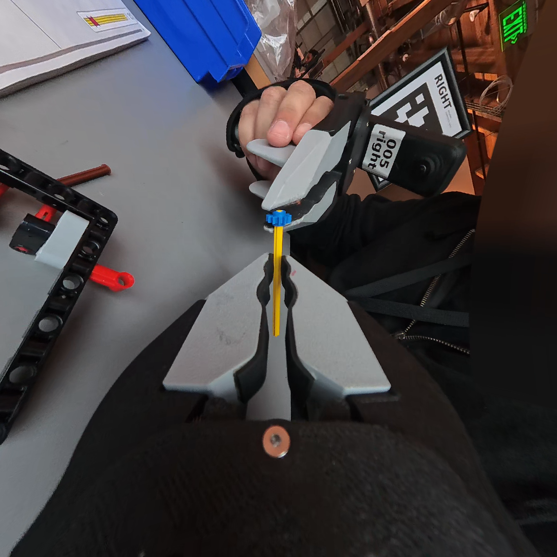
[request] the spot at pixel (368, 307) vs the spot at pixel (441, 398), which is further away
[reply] the spot at pixel (368, 307)
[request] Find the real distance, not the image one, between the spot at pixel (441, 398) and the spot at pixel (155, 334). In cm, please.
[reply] approximately 12.7 cm
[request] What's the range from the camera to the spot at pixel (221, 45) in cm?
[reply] approximately 30.5 cm
